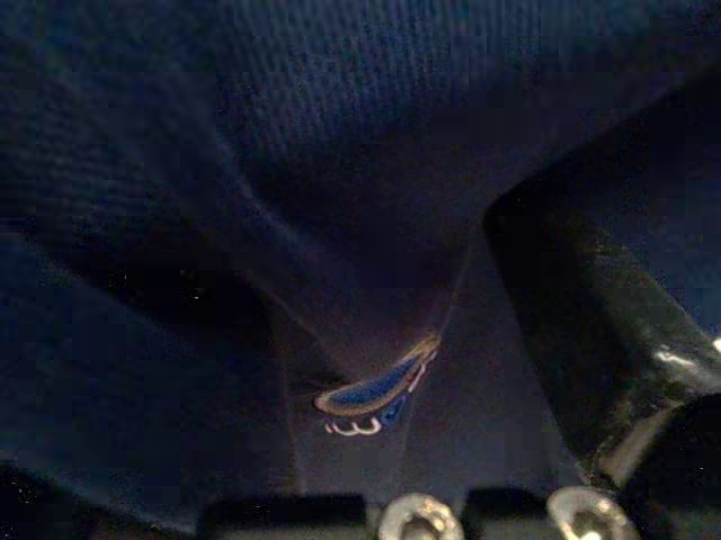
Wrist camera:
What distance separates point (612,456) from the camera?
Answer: 6.2 cm
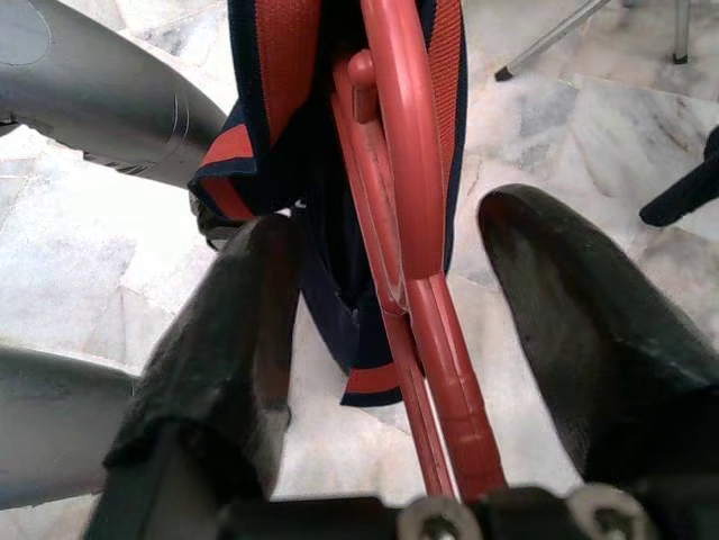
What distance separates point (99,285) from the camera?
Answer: 91.7 cm
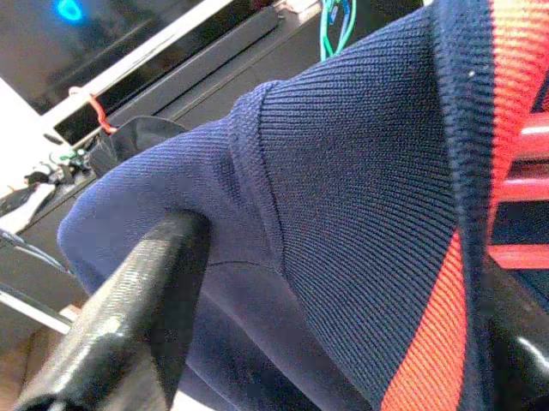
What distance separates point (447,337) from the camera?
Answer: 6.0 cm
